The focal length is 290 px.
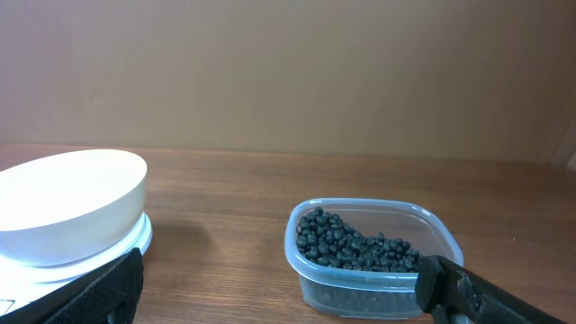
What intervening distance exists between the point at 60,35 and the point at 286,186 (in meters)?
0.537

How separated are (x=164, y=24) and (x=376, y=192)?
0.496 metres

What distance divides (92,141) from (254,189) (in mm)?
433

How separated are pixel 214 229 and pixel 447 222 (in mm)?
332

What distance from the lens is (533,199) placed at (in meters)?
0.478

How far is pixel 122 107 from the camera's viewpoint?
62.4 cm

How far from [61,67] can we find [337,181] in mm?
606

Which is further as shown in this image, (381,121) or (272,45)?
(381,121)

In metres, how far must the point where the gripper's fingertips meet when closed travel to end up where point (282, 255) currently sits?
0.275

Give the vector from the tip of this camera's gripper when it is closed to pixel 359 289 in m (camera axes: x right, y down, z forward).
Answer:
(0.060, 0.068, 0.140)

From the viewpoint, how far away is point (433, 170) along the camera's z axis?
0.569 metres

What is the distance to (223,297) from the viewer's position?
0.991ft

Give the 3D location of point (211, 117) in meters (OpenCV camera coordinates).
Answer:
(-0.156, -0.093, 0.618)

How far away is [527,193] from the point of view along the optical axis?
49.6 cm

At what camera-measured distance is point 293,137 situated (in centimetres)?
62.4

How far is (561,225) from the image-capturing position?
41.7 centimetres

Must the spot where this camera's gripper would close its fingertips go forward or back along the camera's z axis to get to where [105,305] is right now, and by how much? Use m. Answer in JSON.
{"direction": "back", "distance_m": 0.018}

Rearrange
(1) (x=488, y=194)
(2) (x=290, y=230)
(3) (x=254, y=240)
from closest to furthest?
(2) (x=290, y=230) < (3) (x=254, y=240) < (1) (x=488, y=194)

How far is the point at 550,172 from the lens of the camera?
0.567 m

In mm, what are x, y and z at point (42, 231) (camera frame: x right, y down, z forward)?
(-205, 59, 244)

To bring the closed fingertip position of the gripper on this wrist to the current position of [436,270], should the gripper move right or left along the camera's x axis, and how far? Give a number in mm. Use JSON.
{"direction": "right", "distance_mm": 47}

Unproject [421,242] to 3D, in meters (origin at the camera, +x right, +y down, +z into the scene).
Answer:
(0.150, 0.089, 0.318)

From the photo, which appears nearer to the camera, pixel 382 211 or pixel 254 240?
pixel 382 211

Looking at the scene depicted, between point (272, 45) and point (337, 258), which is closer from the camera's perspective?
point (337, 258)

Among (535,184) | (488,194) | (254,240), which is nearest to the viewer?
(254,240)

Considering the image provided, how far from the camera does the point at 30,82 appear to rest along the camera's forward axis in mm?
615

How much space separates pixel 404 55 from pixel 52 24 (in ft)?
2.223
